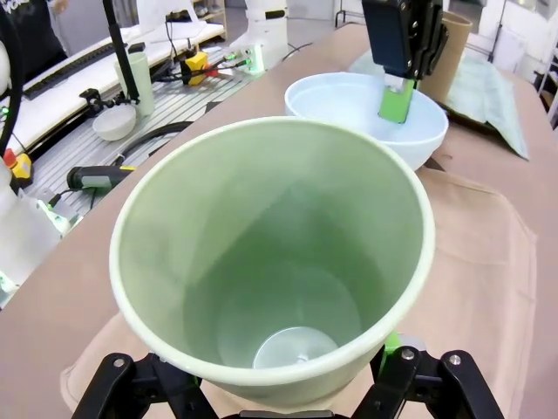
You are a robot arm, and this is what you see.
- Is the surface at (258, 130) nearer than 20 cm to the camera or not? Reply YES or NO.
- YES
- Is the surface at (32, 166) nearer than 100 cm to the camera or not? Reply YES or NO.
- YES
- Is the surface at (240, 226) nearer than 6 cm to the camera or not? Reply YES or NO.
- NO
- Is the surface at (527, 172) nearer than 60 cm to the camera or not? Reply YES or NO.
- YES
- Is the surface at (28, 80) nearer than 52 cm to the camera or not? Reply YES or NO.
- NO
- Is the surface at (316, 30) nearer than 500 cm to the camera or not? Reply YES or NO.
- YES
